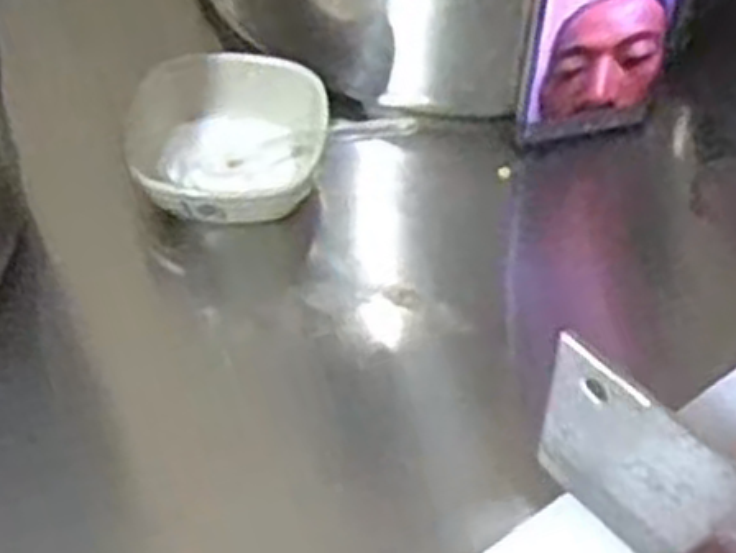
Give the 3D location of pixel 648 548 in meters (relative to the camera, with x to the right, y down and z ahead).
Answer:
(0.112, 0.109, 0.489)

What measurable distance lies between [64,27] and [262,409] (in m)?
0.352

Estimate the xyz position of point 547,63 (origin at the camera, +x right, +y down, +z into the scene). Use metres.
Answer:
(0.089, -0.106, 0.621)

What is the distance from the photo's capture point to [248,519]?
86.1 centimetres

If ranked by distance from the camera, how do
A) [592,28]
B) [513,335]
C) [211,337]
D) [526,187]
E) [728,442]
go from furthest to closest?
[211,337] → [513,335] → [526,187] → [592,28] → [728,442]

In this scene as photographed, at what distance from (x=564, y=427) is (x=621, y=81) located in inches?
9.04

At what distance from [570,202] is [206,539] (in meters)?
0.353

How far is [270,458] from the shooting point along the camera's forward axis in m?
0.859

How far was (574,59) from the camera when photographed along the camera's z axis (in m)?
0.625

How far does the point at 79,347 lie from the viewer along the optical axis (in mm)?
801

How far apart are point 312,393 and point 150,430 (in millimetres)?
113

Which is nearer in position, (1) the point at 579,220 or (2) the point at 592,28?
(2) the point at 592,28

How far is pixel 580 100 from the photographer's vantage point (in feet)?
2.122

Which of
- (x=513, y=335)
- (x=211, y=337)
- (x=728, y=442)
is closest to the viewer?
(x=728, y=442)

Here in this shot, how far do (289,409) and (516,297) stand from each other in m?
0.200

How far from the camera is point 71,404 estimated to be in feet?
2.591

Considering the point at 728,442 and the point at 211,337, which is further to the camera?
the point at 211,337

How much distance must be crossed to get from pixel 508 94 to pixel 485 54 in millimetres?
24

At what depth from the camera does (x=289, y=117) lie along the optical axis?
0.652 metres

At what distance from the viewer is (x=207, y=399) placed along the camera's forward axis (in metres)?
0.841

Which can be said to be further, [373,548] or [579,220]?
[373,548]

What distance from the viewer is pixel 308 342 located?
0.843 metres

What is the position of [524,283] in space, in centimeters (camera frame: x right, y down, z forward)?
(9.3, 0.4, 73.2)
